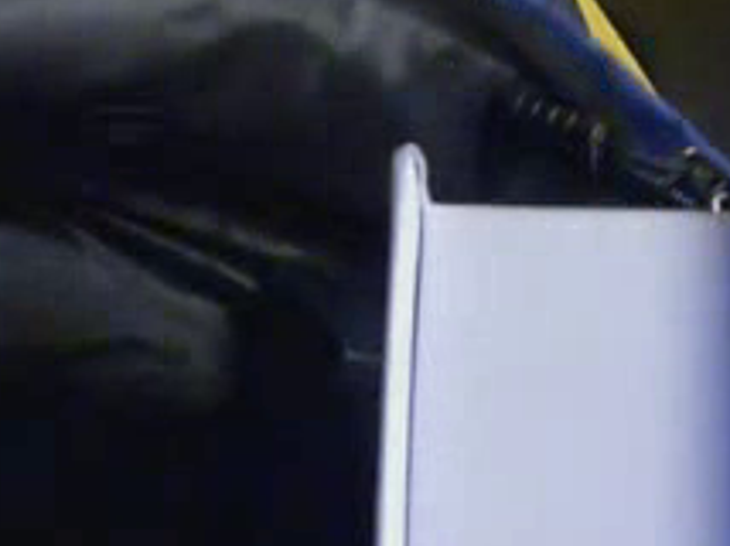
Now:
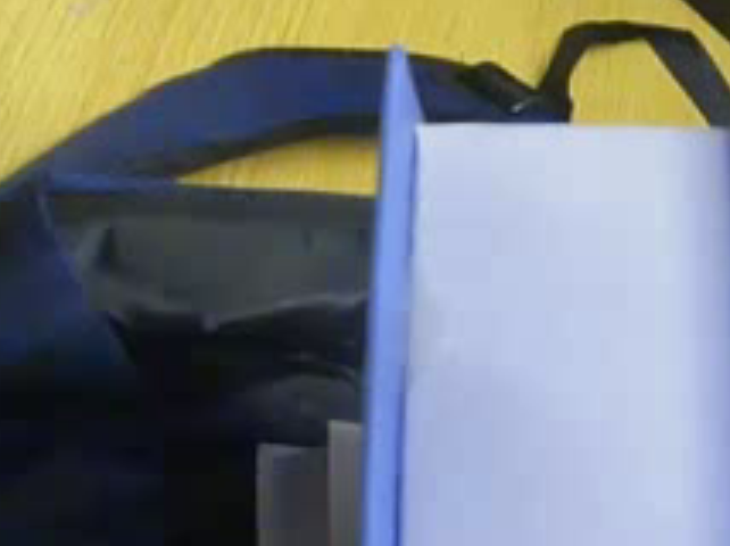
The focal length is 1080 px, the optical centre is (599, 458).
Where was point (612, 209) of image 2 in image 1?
moved
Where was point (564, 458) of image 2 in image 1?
moved
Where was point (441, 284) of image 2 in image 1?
moved
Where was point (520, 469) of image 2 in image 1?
moved
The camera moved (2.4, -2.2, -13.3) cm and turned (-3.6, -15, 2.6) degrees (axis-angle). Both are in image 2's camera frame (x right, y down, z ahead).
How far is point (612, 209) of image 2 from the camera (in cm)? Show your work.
In image 1: it moved, so can't triangulate
Depth by eye ≈ 10.7 cm
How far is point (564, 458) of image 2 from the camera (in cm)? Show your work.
In image 1: it moved, so can't triangulate
Depth by eye ≈ 10.1 cm
